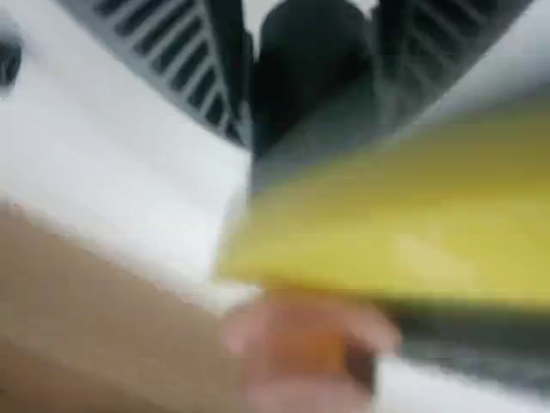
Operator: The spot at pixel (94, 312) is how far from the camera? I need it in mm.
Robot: ~268 mm
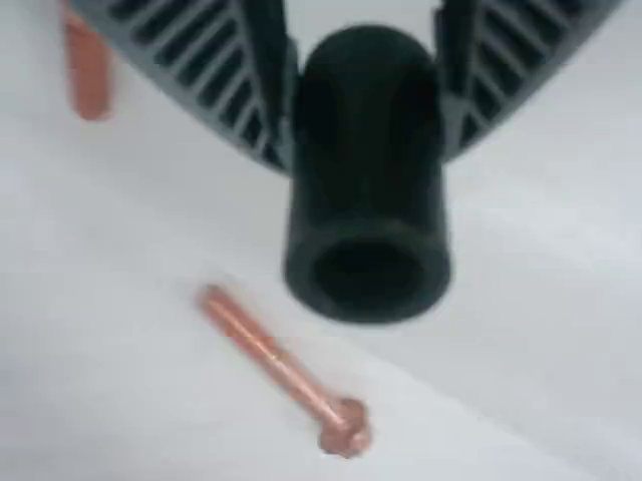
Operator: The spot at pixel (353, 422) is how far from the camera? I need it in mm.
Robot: ~201 mm
